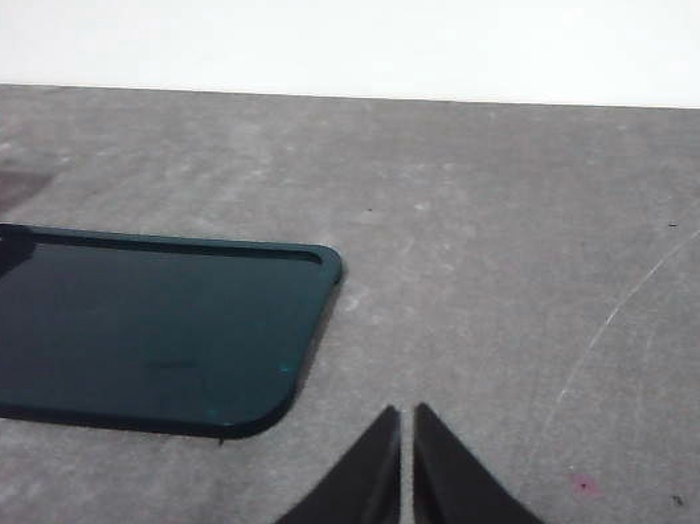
the dark tray at (x=130, y=331) depth from viewpoint (centimetres) = 33
